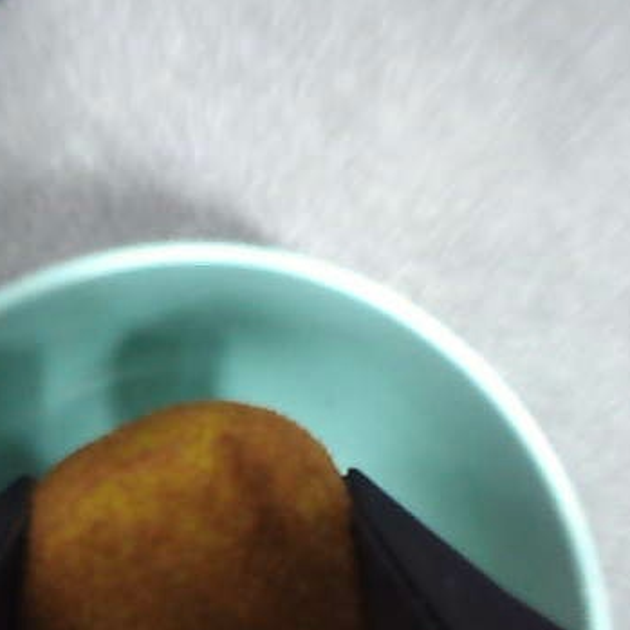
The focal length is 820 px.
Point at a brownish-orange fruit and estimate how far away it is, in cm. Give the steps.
Position in the image: (190, 602)
Edges: (27, 567), (354, 567)
Apparent size = 354 - 27 = 327 px
Actual size ≈ 3.9 cm
Distance = focal length * actual size / apparent size = 820 * 3.9 / 327 = 9.8 cm
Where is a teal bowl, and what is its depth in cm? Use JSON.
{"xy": [105, 336], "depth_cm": 14.8}
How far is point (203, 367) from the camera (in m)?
0.161
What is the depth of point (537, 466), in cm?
14.1
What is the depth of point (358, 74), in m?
0.195
